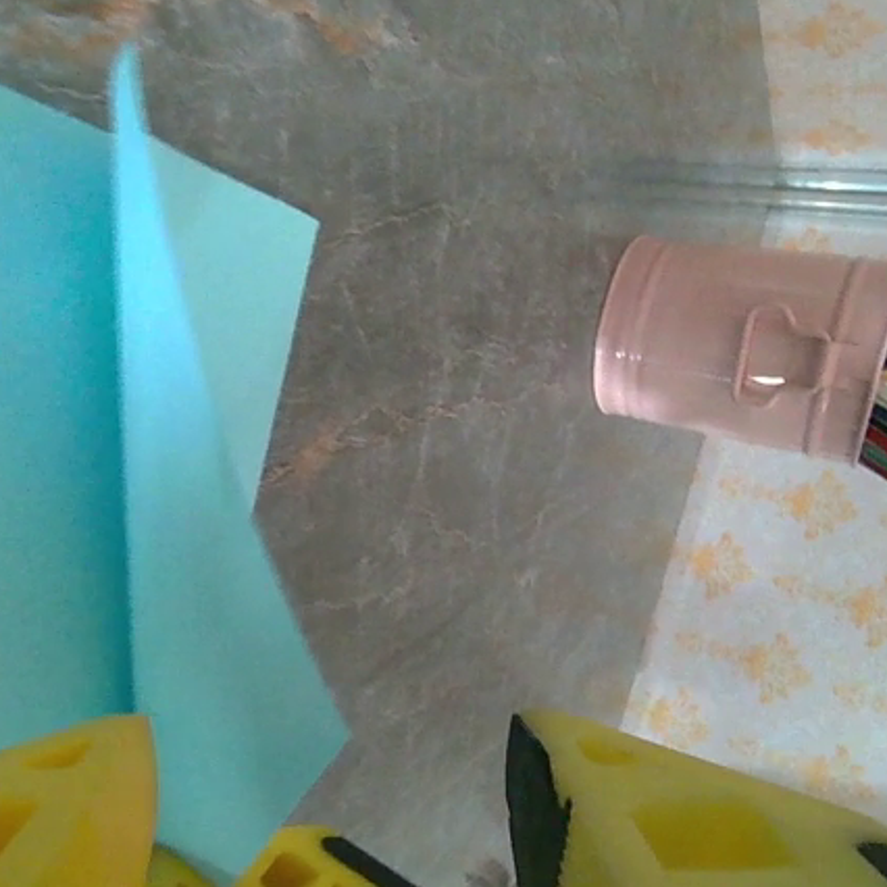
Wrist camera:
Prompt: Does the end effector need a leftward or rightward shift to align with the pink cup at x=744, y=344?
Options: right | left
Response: right

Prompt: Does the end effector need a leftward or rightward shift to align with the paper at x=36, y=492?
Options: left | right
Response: left

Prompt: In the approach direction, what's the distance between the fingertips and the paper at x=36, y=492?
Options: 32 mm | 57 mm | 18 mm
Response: 57 mm

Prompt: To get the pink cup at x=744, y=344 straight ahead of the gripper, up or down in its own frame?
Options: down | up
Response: down

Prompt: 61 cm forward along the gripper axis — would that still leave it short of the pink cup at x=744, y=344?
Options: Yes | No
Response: No

